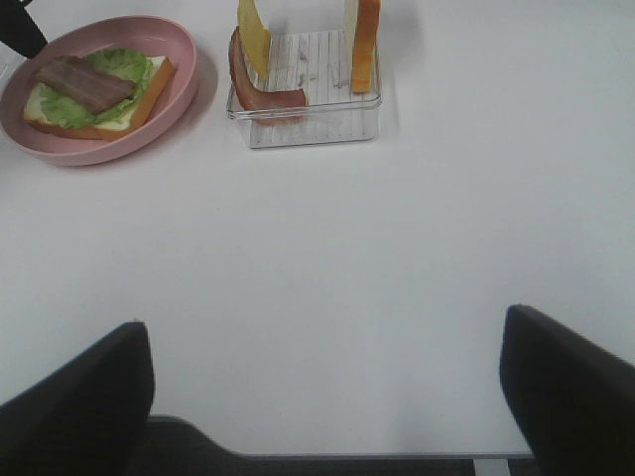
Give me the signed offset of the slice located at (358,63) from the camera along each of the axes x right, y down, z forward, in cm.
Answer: [3.7, -14.3, 45.5]
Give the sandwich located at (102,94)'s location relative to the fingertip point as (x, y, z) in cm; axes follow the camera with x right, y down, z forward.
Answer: [-20.7, -15.2, 36.1]
